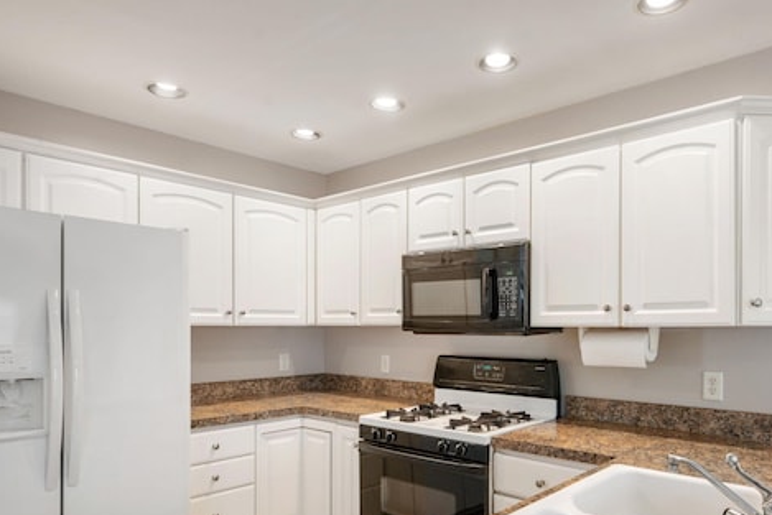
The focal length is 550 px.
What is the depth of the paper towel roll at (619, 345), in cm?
230.5
